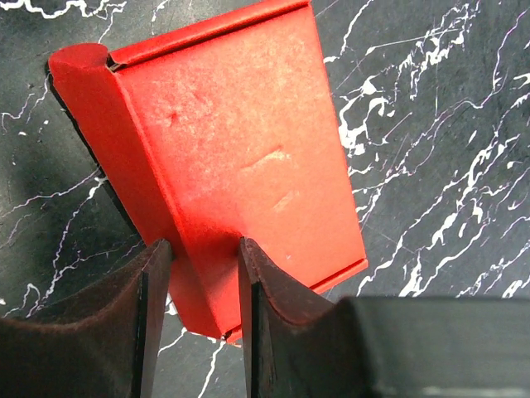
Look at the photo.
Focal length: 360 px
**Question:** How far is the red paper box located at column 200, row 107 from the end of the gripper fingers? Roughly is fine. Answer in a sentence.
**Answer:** Measured from the fingertips, the red paper box located at column 200, row 107 is 2 in away.

